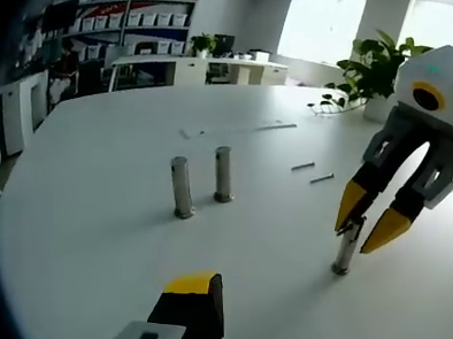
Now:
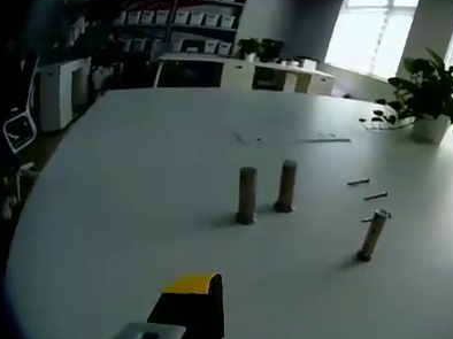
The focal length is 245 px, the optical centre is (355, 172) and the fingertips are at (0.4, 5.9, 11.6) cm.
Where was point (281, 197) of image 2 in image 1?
[219, 186]
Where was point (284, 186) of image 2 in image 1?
[220, 175]
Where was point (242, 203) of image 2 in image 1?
[177, 197]
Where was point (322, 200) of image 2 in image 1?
[265, 187]
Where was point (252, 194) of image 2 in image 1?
[186, 186]
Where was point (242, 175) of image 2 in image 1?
[173, 167]
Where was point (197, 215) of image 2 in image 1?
[138, 214]
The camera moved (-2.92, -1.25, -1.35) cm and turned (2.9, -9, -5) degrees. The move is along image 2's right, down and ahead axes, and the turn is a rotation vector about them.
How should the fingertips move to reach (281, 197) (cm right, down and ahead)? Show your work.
Same point in image 1: (219, 186)
Lens distortion: too large to triangulate
Depth by eye ≈ 29.9 cm
Right of the camera ≈ -9.4 cm
Down from the camera ≈ 3.1 cm
From the fingertips = (right, down, depth) - fingertips = (-9.4, 3.1, 29.9) - (0.4, 5.9, 11.6) = (-9.8, -2.8, 18.3) cm
Between the fingers? no
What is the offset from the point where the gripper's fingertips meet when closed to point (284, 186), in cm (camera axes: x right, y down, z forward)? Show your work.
Same point in image 1: (220, 175)
Lens distortion: too large to triangulate
Depth by eye ≈ 29.3 cm
Right of the camera ≈ -8.7 cm
Down from the camera ≈ 1.8 cm
From the fingertips = (right, down, depth) - fingertips = (-8.7, 1.8, 29.3) - (0.4, 5.9, 11.6) = (-9.1, -4.1, 17.7) cm
Between the fingers? no
